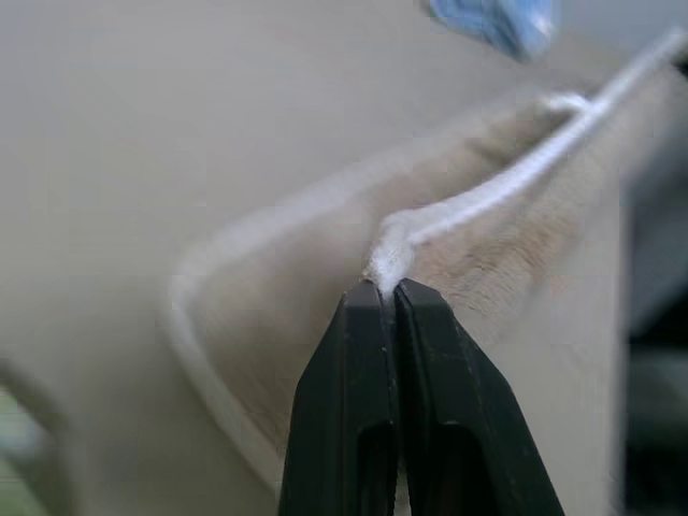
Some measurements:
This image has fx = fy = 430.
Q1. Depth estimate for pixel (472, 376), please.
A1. 0.065m

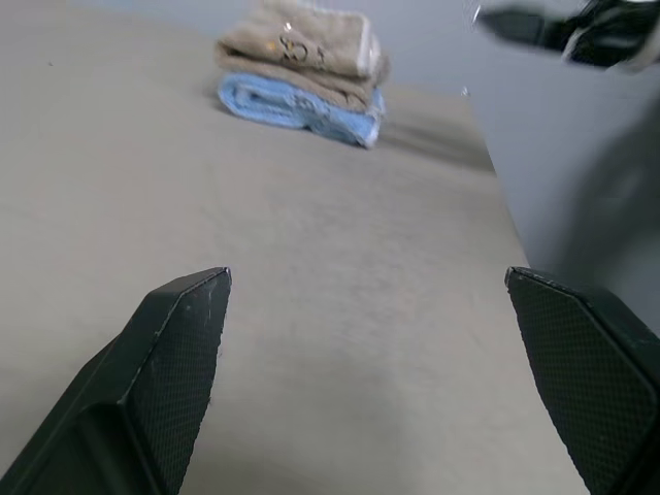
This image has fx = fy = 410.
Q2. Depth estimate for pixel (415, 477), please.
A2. 0.136m

